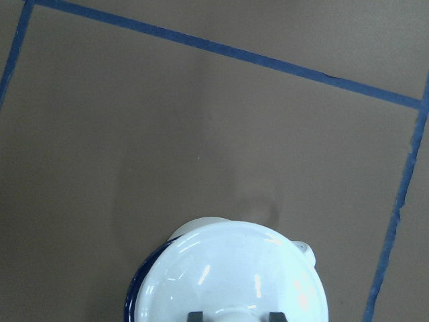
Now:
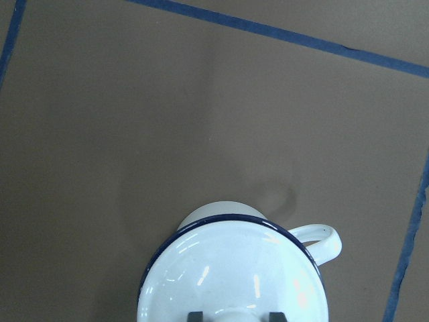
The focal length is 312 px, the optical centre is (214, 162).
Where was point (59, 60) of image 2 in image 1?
[57, 81]
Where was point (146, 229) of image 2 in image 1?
[136, 242]
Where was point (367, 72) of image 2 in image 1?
[346, 98]
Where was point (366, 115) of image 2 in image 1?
[345, 138]
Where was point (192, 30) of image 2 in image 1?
[184, 56]
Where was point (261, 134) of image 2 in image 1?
[246, 154]
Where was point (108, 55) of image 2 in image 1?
[104, 77]
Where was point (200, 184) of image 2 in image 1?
[188, 201]
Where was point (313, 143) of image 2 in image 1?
[295, 164]
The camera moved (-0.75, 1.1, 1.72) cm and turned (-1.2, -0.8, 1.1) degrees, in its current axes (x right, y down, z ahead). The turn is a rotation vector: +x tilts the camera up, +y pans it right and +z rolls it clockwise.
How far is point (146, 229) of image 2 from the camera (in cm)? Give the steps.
Same point in image 1: (136, 242)
Lens distortion: small
Corrected for the turn = (136, 242) rotated by (1.2, 0.8, -1.1) degrees = (142, 236)
Disparity in y = 236 - 229 = 7 px, too small to triangulate
Depth by eye ≈ 28.0 cm
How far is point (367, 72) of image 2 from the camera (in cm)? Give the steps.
Same point in image 1: (346, 98)
Lens distortion: small
Corrected for the turn = (346, 98) rotated by (1.2, 0.8, -1.1) degrees = (350, 88)
Disparity in x = 350 - 367 = -17 px
Pixels from centre = 350 - 214 = 136 px
Depth = (focal length · move right - pixels from centre · move ahead) / disparity = (312 · (-0.75) - 136 · 1.72) / (-17) = (-234 - 233.92) / (-17) = -467.92 / (-17) = 27.5 cm
